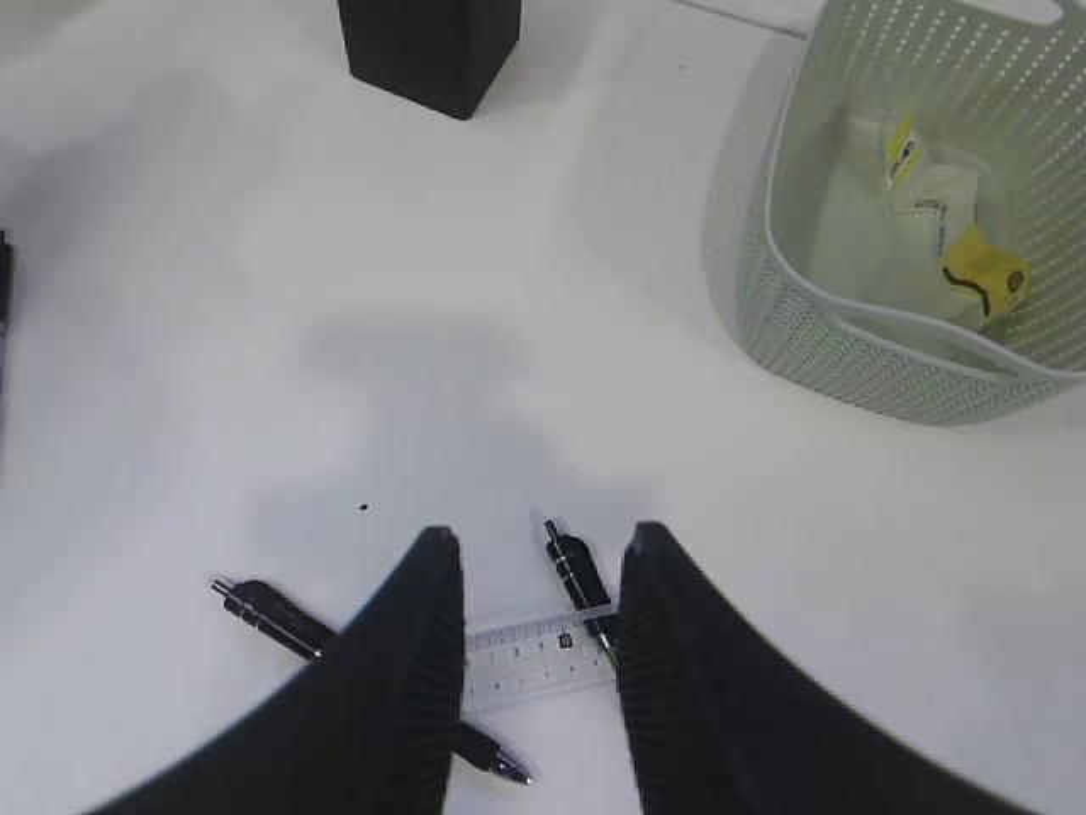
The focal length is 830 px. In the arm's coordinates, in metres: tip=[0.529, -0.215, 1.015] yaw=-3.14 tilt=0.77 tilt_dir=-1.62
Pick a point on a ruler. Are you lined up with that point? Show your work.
Ruler: at (533, 661)
Where the gripper would land if lowered vertically: (501, 630)
Error right in the image ≈ 0.012 m
Error up in the image ≈ -0.012 m
Image right, in the arm's axes = (cos(yaw), sin(yaw)) = (cos(-3.14), sin(-3.14)) = (-1.000, -0.002)
Image up, in the arm's axes = (-sin(yaw), cos(yaw)) = (0.002, -1.000)
Move = error right * image right + error up * image up = 0.012 * (-1.000, -0.002) + (-0.012) * (0.002, -1.000) = (-0.012, 0.012) m
Goal = tip + move = (0.529, -0.215) + (-0.012, 0.012) = (0.517, -0.203) m
Length of the move = sqrt((-0.012)^2 + 0.012^2) = 0.017 m
Lined up (within 0.02 m)? 0.017 < 0.02, so yes
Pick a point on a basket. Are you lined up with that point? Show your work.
Basket: at (993, 85)
Where the gripper would land if lowered vertically: (501, 630)
Error right in the image ≈ 0.257 m
Error up in the image ≈ 0.273 m
Image right, in the arm's axes = (cos(yaw), sin(yaw)) = (cos(-3.14), sin(-3.14)) = (-1.000, -0.002)
Image up, in the arm's axes = (-sin(yaw), cos(yaw)) = (0.002, -1.000)
Move = error right * image right + error up * image up = 0.257 * (-1.000, -0.002) + 0.273 * (0.002, -1.000) = (-0.256, -0.274) m
Goal = tip + move = (0.529, -0.215) + (-0.256, -0.274) = (0.273, -0.489) m
Length of the move = sqrt((-0.256)^2 + (-0.274)^2) = 0.375 m
Lined up (within 0.02 m)? 0.375 >= 0.02, so no
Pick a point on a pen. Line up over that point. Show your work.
Pen: at (258, 603)
Where the gripper would land if lowered vertically: (501, 630)
Error right in the image ≈ -0.097 m
Error up in the image ≈ 0.011 m
Image right, in the arm's axes = (cos(yaw), sin(yaw)) = (cos(-3.14), sin(-3.14)) = (-1.000, -0.002)
Image up, in the arm's axes = (-sin(yaw), cos(yaw)) = (0.002, -1.000)
Move = error right * image right + error up * image up = -0.097 * (-1.000, -0.002) + 0.011 * (0.002, -1.000) = (0.097, -0.011) m
Goal = tip + move = (0.529, -0.215) + (0.097, -0.011) = (0.626, -0.226) m
Length of the move = sqrt(0.097^2 + (-0.011)^2) = 0.098 m
Lined up before the move (within 0.02 m)? 0.098 >= 0.02, so no
